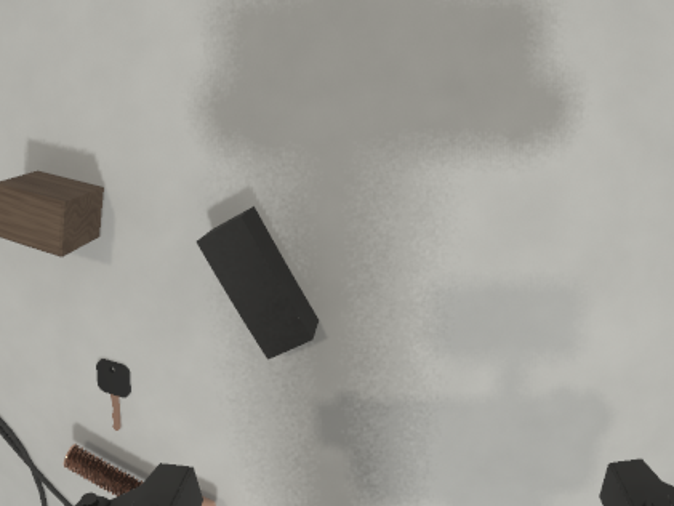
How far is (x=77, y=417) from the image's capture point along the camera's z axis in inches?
12.98

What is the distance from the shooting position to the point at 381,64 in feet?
0.80

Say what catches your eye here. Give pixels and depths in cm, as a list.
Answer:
- block (260, 284): 25.8 cm
- bolt (125, 482): 31.3 cm
- key (114, 385): 31.3 cm

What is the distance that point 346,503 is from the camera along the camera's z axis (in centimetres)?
32.5

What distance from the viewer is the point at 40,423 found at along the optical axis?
337 mm

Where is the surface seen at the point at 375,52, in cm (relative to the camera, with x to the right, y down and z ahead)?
(1.7, -9.8, 24.3)

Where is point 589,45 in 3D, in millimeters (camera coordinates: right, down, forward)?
(125, -106, 229)

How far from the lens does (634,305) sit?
0.27m

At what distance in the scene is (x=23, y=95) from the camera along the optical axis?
0.27m

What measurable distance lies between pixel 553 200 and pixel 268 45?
0.17 metres

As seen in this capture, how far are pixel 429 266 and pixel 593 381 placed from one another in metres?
0.13

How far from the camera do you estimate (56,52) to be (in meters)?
0.26

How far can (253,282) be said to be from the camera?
0.846ft

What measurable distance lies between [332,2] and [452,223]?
0.418ft
